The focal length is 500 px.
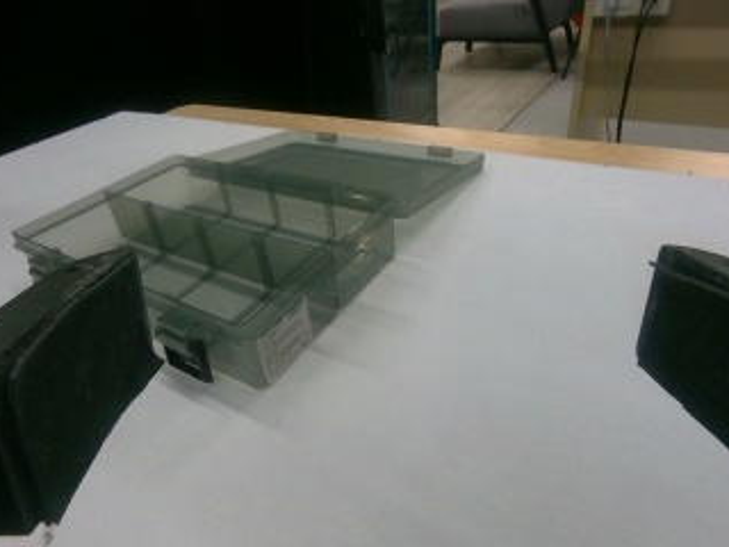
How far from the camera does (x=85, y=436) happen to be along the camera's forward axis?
6.9 cm

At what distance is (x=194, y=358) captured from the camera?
0.731 ft

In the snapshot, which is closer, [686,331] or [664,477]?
[686,331]

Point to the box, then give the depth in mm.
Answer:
(217, 258), 303 mm

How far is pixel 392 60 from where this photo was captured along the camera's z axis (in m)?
1.640

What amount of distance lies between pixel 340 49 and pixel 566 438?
150.1cm

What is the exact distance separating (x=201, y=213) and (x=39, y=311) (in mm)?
336

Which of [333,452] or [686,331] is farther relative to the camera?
[333,452]

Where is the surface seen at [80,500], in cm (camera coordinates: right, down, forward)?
(-11.1, 8.9, 19.1)

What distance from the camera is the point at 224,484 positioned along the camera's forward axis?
0.191m

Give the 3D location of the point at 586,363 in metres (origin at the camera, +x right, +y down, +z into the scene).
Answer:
(0.099, 0.040, 0.221)

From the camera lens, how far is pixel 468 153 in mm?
407

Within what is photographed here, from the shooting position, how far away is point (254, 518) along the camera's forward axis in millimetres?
178

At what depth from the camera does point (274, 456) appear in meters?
0.199

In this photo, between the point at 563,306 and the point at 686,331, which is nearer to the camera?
the point at 686,331

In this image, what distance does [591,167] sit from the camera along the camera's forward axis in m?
0.382

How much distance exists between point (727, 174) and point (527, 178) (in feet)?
0.496

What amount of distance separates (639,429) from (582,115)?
1528mm
